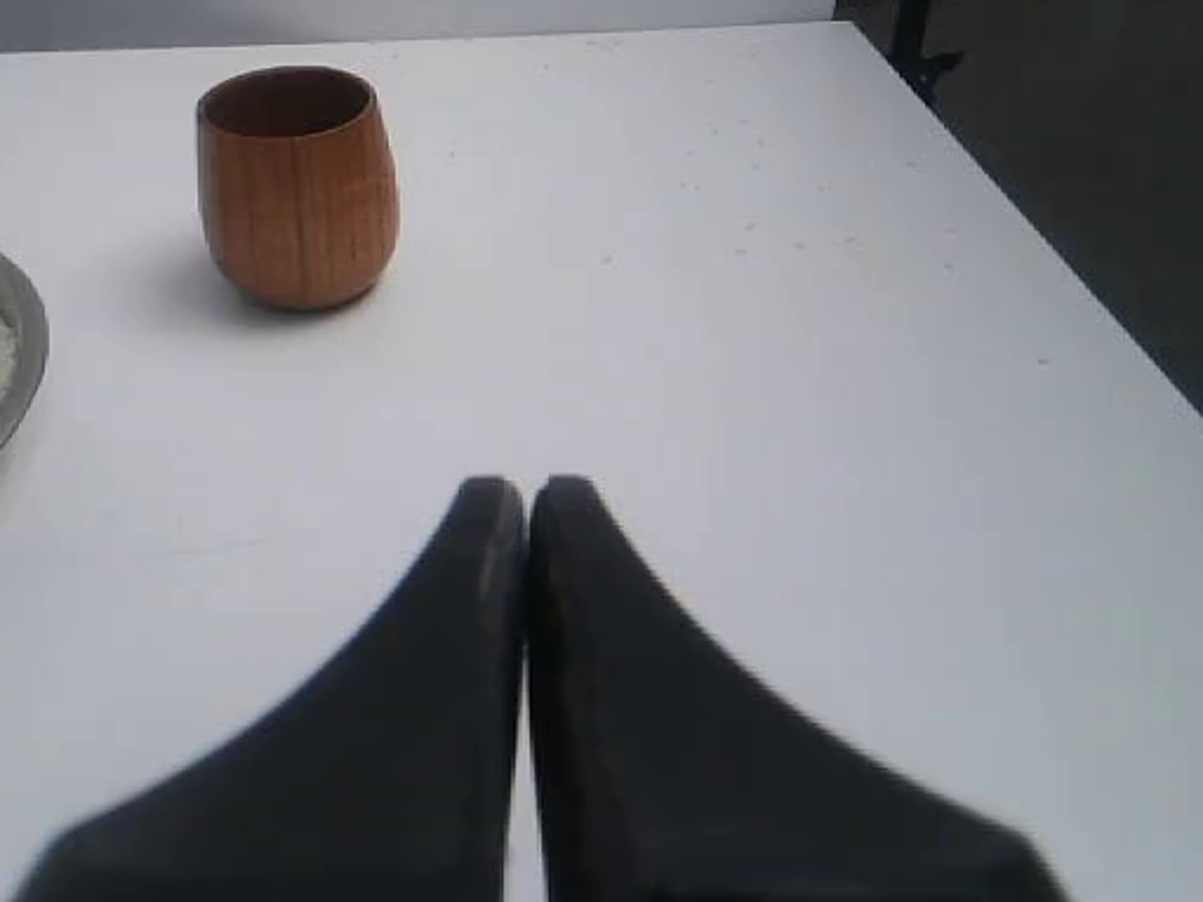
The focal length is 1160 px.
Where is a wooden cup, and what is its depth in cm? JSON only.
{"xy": [293, 149], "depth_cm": 40.7}
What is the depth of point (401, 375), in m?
0.425
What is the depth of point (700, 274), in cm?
48.0
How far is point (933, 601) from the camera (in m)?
0.338
